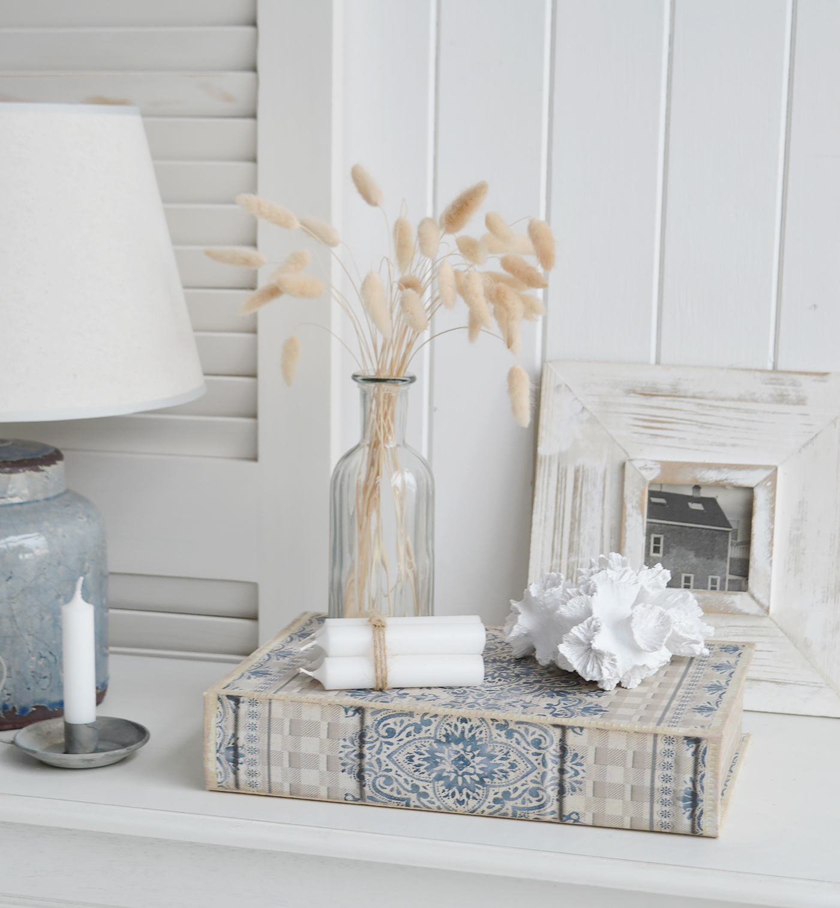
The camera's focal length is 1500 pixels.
(1) What depth does the camera see the glass bottle vase at, in centimeters? Digits only.
Solution: 103.9
(2) Work out how far the white coral ornament is from the camera's viewpoint. Use centimeters. Digits only.
Solution: 95.3
(3) Please tell me the depth of the metal candle holder as seen from the camera. Use centimeters. Digits only.
Solution: 96.7
(4) Distance from camera to the white taper candle @ (399, 671): does it exceed 200cm?
Solution: no
(5) What's the spatial distance between the decorative book box @ (486, 740) and the metal candle holder @ (81, 742), in centimeters? Digits only.
Solution: 26.7
(6) The spot at (296, 666) and the spot at (660, 216): which of them is farther from the lens?
Solution: spot at (660, 216)
(7) Check: the decorative book box @ (486, 740) nearer than 210cm to camera?
Solution: yes
(8) How far into the scene is the bundle of white candles, counting from the camera, in centimeters? Digits only.
Solution: 93.4
